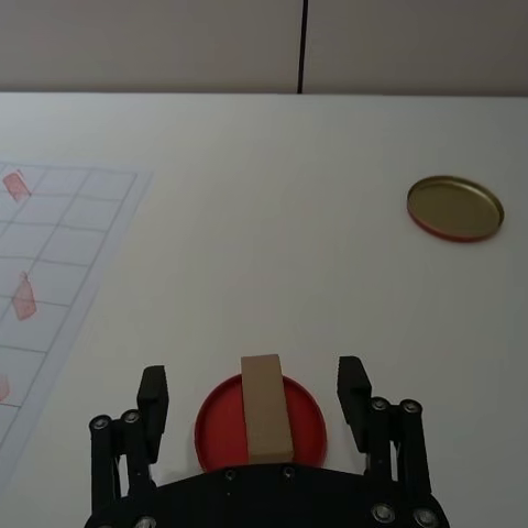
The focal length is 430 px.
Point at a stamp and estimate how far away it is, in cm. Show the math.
Position in the image: (265, 408)
Endpoints: (245, 411), (286, 407)
Span in pixels = sqrt((286 - 245)^2 + (411 - 407)^2) = 41 px
Real span ≈ 1.9 cm
Distance = focal length * real span / span in pixels = 430 * 1.9 / 41 = 19.9 cm
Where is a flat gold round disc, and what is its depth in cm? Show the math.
Position in the image: (455, 206)
Endpoints: (407, 209), (503, 209)
Span in pixels = 503 - 407 = 96 px
Real span ≈ 6.8 cm
Distance = focal length * real span / span in pixels = 430 * 6.8 / 96 = 30.5 cm
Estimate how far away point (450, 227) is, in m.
0.306
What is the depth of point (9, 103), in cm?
41.7
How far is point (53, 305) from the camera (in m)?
0.273
